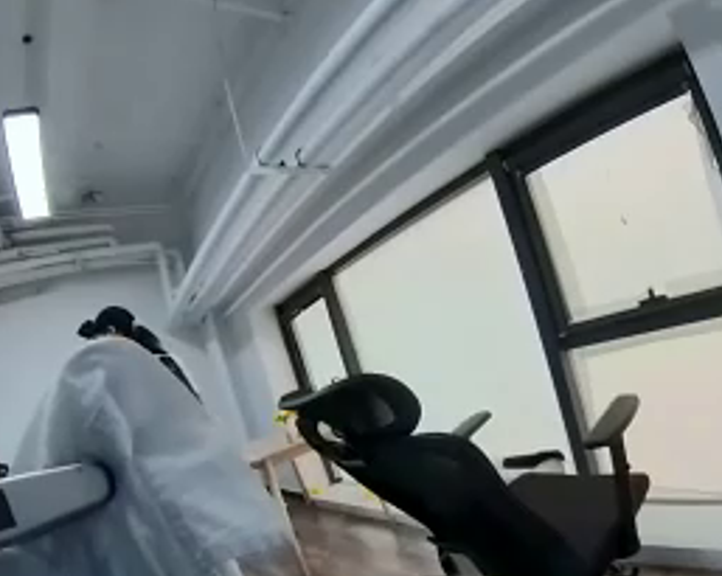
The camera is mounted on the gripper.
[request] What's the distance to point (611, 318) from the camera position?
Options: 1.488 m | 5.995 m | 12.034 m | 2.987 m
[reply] 1.488 m
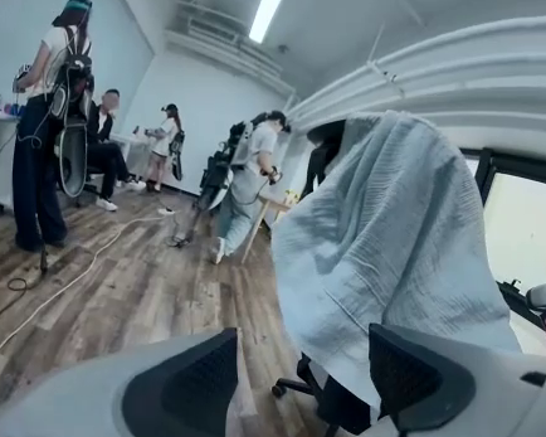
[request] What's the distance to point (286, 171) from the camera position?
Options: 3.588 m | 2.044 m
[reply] 3.588 m
